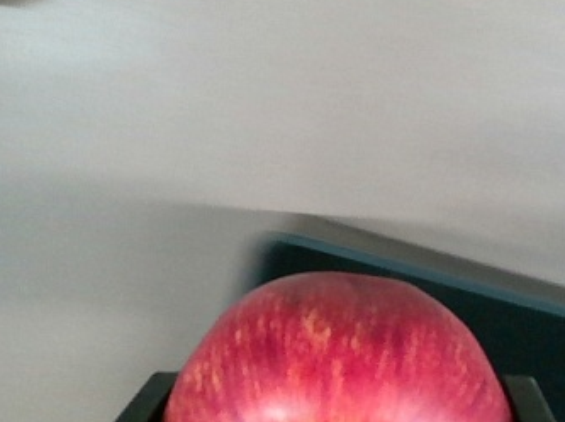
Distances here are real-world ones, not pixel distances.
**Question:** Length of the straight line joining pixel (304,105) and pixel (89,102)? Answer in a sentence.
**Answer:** It's about 0.12 m.

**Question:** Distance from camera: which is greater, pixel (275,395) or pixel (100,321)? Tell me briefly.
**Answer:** Pixel (100,321), I'd say.

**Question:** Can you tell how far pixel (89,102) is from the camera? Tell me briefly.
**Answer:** Close to 0.39 m.

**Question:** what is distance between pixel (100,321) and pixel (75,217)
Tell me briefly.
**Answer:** Somewhere around 0.06 m.

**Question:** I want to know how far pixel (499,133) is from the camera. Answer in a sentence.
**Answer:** It's roughly 0.37 m from the lens.

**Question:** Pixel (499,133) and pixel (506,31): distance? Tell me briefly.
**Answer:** About 0.06 m, straight-line.

